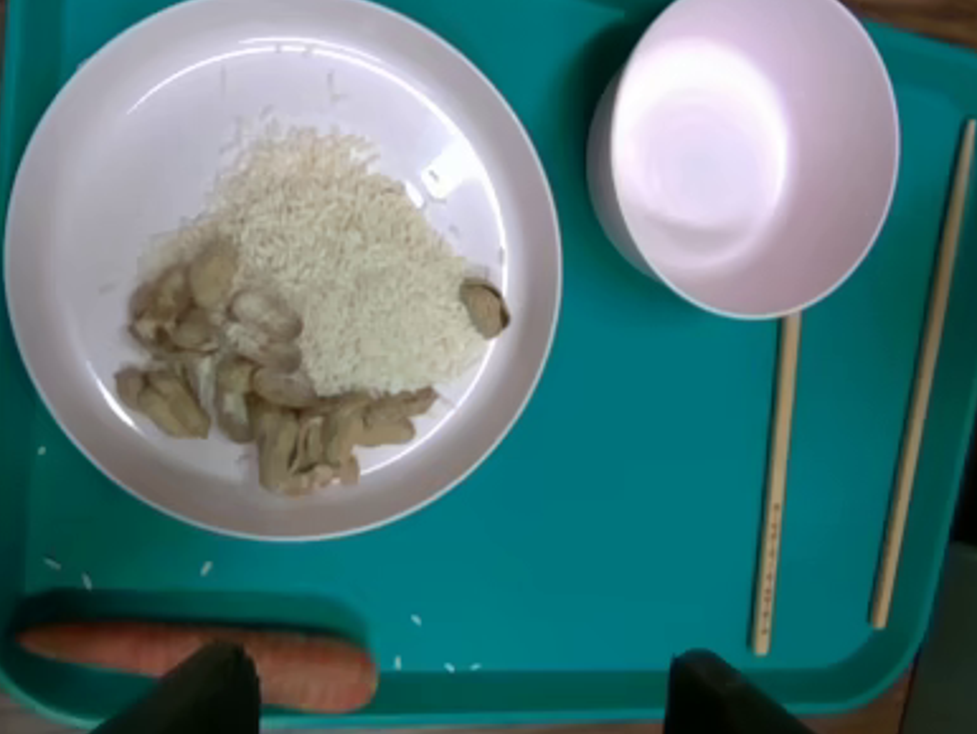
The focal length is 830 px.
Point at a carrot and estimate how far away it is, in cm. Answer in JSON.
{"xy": [318, 671], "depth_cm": 30.4}
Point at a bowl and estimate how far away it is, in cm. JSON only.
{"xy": [747, 135], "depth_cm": 33.5}
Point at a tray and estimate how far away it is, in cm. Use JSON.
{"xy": [531, 593], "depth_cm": 34.7}
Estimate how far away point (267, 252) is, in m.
0.279
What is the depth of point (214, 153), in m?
0.278
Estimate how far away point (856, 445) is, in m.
0.383
